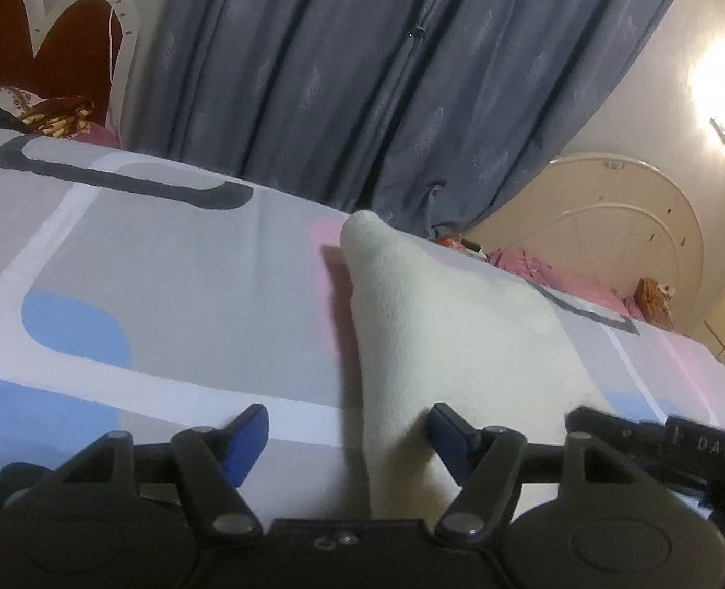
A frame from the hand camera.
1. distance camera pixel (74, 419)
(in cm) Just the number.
11.6
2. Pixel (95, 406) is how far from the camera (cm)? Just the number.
12.5
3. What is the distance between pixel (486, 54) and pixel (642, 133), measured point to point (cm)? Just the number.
79.6
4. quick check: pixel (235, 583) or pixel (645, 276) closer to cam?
pixel (235, 583)
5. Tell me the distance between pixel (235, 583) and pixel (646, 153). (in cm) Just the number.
178.5
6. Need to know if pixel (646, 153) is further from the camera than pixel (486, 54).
yes
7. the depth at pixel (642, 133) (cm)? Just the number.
115.9
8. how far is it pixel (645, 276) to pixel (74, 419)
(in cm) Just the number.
212.1
